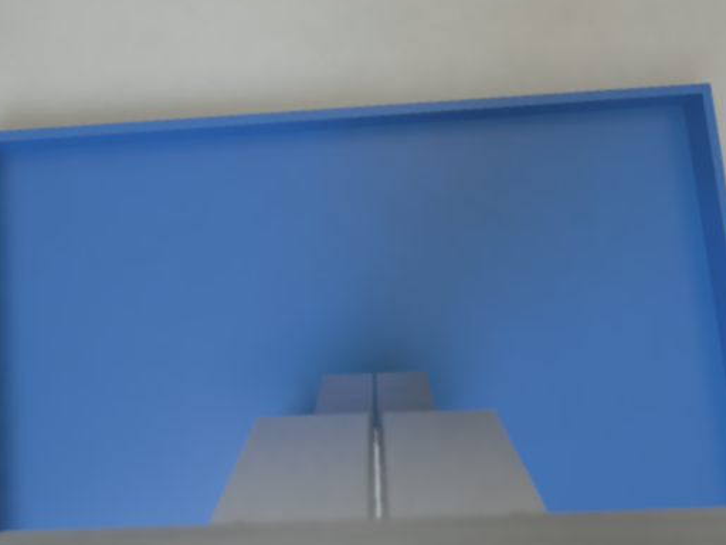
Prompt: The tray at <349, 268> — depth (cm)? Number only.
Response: 18.4

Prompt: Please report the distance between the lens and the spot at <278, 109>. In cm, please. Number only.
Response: 19.0

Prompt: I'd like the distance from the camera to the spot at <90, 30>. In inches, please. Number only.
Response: 7.4

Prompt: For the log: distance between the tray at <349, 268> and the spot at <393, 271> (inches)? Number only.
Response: 0.6

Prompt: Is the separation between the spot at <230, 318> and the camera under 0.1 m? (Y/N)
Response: N

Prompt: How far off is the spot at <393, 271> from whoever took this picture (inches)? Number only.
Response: 7.3

